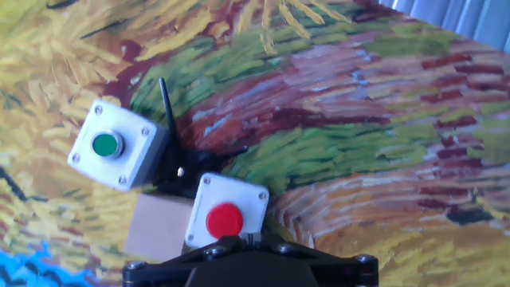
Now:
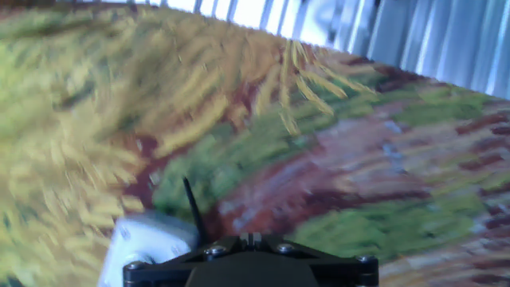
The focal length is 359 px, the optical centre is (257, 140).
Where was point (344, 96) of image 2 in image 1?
[322, 23]
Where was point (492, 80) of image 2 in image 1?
[461, 21]
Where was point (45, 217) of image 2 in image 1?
[28, 106]
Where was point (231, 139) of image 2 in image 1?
[211, 53]
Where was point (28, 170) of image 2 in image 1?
[17, 61]
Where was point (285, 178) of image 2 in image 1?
[257, 94]
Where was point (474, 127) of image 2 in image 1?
[439, 63]
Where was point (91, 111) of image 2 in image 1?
[82, 13]
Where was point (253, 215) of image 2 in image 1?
[224, 125]
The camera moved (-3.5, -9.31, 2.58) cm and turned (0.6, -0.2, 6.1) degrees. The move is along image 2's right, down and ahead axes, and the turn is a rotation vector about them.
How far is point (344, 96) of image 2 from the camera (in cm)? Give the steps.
Match in image 1: (322, 23)
Lens distortion: small
Corrected for the turn = (322, 23) rotated by (-0.6, 0.2, -6.1) degrees = (310, 21)
Parallax in y = 21 − 96 = -75 px
Pixels from centre = 21 − 140 = -119 px
Depth = (focal length × move down − pixels from centre × move ahead) / parallax = (359 × (-9.31) − (-119) × 2.58) / (-75) = (-3342.29 − (-307.02)) / (-75) = -3035.27 / (-75) = 40.5 cm
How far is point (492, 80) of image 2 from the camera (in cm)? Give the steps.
Match in image 1: (461, 21)
Lens distortion: small
Corrected for the turn = (461, 21) rotated by (-0.6, 0.2, -6.1) degrees = (448, 4)
Parallax in y = 4 − 80 = -76 px
Pixels from centre = 4 − 140 = -136 px
Depth = (focal length × move down − pixels from centre × move ahead) / parallax = (359 × (-9.31) − (-136) × 2.58) / (-76) = (-3342.29 − (-350.88)) / (-76) = -2991.41 / (-76) = 39.4 cm
